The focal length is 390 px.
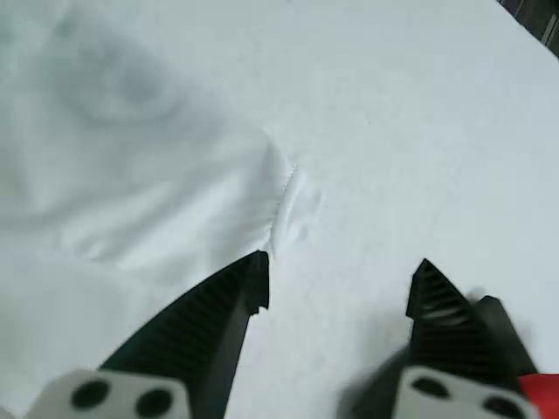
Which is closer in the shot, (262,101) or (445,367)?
(445,367)

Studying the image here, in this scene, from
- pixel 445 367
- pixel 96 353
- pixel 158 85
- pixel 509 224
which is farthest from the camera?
pixel 509 224

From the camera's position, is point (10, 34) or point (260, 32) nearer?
point (10, 34)

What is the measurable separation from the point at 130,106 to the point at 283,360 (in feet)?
0.61

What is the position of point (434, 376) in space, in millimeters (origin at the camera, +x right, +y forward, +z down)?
(28, 77, 32)

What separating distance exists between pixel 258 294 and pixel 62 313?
14.7 centimetres

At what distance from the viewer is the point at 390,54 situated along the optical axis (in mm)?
309

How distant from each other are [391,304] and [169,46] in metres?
0.23

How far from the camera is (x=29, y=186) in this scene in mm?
222

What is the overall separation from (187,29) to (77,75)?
7.6cm

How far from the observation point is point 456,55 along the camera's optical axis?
0.33 meters

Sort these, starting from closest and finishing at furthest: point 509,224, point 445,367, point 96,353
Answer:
point 445,367
point 96,353
point 509,224

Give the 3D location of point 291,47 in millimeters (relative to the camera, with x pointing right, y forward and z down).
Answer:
(2, 284, -117)

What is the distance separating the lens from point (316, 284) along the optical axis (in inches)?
10.29

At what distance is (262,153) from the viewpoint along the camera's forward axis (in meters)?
0.27

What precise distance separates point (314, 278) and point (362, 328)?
0.155ft

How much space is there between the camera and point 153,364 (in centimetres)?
8.4

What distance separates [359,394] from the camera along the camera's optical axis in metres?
0.26

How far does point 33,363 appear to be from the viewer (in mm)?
209

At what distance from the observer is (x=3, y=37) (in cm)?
22.9

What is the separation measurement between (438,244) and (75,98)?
0.26 metres

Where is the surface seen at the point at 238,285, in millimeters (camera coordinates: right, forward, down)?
(-15, 116, 23)

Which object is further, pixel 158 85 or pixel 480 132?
pixel 480 132
